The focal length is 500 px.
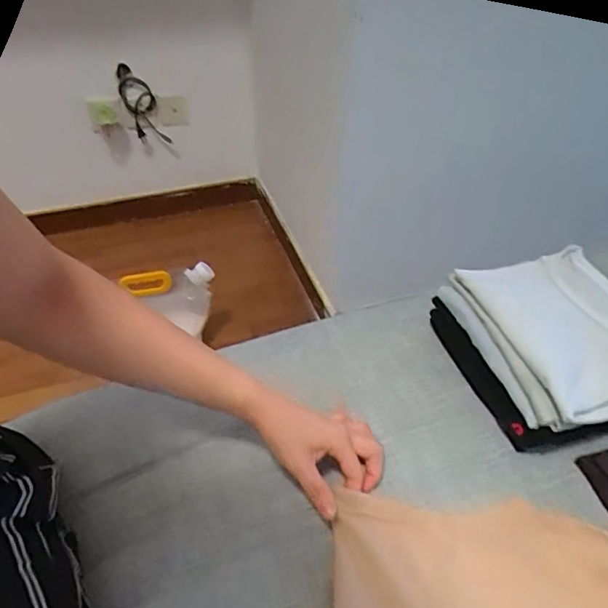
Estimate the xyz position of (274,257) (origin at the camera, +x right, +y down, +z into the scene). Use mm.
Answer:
(-88, -140, 1493)

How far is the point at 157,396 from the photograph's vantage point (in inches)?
22.43

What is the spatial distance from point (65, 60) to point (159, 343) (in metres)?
1.26

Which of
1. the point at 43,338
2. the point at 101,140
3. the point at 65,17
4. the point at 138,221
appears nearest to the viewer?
the point at 43,338

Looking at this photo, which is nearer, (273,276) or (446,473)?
(446,473)

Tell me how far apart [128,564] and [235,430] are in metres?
0.16

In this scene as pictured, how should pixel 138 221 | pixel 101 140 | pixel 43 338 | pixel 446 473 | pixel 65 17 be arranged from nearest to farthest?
pixel 43 338 → pixel 446 473 → pixel 65 17 → pixel 101 140 → pixel 138 221

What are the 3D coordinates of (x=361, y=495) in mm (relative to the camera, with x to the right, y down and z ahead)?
(55, 181, 472)

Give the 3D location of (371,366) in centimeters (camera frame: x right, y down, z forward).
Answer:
(8.2, 7.6, 60.9)

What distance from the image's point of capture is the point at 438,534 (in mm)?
453

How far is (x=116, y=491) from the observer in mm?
520

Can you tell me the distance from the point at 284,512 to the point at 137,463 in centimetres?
17.4

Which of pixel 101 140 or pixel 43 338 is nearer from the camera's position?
pixel 43 338

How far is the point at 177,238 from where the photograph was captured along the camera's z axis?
5.290 feet

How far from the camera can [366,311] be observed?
69.0 cm

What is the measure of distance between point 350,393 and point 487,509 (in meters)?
0.18

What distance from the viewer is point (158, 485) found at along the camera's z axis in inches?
20.53

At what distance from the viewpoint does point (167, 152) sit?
5.112 feet

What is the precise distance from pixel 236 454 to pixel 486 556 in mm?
260

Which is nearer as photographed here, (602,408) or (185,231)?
(602,408)

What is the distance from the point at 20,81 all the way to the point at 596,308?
4.860 ft

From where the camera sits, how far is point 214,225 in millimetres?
1672

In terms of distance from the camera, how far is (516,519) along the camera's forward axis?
1.494 feet
